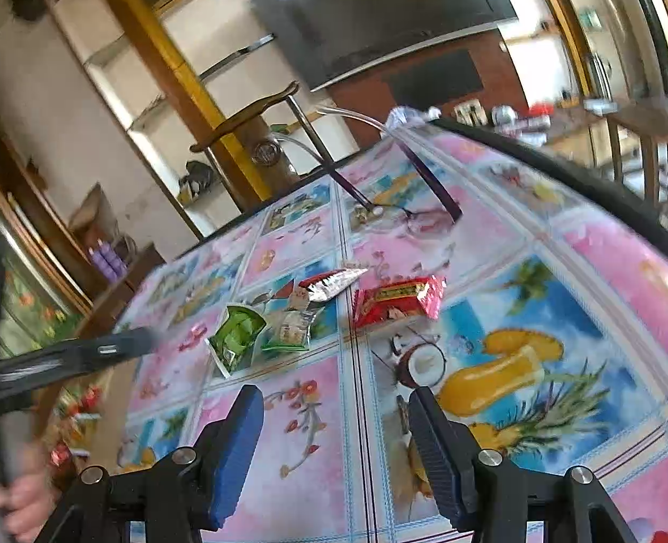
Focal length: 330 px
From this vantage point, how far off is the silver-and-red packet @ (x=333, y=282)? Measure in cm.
It's roughly 26.6 cm from the lens.
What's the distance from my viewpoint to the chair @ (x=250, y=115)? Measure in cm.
Around 105.5 cm.
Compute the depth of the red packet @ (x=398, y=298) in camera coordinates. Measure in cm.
That's 20.7 cm.
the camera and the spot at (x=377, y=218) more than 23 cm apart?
Yes
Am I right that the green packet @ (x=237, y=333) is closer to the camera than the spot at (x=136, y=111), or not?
Yes
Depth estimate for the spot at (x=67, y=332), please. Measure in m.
1.090 m, roughly.
